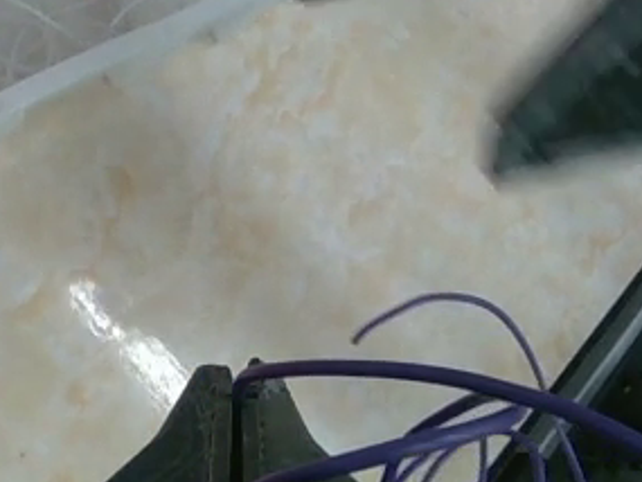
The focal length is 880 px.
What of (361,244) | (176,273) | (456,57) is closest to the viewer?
(176,273)

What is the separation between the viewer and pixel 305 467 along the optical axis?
3.69 inches

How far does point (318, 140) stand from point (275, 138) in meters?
0.03

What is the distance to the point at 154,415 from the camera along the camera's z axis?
447 mm

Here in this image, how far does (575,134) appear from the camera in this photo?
155 millimetres

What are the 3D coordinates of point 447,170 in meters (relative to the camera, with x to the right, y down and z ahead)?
(0.080, -0.045, 0.579)

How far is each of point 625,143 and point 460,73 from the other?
44.9 cm

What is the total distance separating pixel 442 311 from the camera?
55.7 cm

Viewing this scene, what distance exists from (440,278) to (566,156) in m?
0.41

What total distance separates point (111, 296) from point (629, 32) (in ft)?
1.13

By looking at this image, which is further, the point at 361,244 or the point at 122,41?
the point at 361,244

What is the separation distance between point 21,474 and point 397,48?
1.137 ft

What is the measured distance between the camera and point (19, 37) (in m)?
0.44

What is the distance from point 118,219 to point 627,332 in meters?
0.37

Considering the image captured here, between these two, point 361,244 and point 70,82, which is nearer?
point 70,82

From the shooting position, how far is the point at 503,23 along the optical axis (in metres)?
0.63

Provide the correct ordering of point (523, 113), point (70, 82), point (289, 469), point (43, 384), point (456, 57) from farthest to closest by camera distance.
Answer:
point (456, 57), point (43, 384), point (70, 82), point (523, 113), point (289, 469)

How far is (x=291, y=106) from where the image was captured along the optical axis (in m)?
0.53

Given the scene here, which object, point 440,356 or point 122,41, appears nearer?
point 122,41

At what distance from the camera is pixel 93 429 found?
429 mm

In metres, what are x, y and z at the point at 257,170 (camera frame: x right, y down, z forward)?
(-0.037, -0.040, 0.505)

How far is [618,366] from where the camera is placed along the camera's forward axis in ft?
2.04

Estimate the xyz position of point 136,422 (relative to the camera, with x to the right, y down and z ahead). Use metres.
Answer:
(-0.095, 0.093, 0.441)
